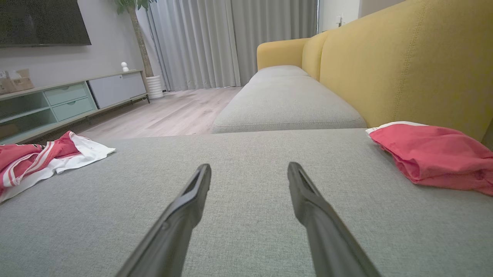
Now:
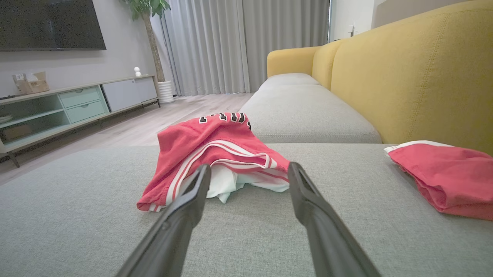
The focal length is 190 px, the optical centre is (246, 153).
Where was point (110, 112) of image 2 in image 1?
[98, 109]
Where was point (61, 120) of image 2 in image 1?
[48, 118]
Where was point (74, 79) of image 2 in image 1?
[59, 76]
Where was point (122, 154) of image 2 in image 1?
[112, 145]
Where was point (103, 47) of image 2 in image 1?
[88, 42]
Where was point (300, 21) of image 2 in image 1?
[289, 13]
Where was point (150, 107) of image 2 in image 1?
[139, 103]
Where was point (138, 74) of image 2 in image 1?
[125, 69]
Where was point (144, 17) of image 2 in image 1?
[129, 10]
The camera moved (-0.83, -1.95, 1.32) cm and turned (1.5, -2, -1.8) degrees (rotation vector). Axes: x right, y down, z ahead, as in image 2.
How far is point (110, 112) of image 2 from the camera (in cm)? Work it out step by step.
Same point in image 1: (98, 109)
Lens distortion: small
Without the rotation = (98, 109) rotated by (-1.5, 2, 1.8) degrees = (111, 111)
Parallax in x = 111 - 110 = 1 px, too small to triangulate
Depth ≈ 216.3 cm
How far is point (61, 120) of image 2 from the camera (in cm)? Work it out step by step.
Same point in image 1: (48, 118)
Lens distortion: too large to triangulate
Depth ≈ 175.0 cm
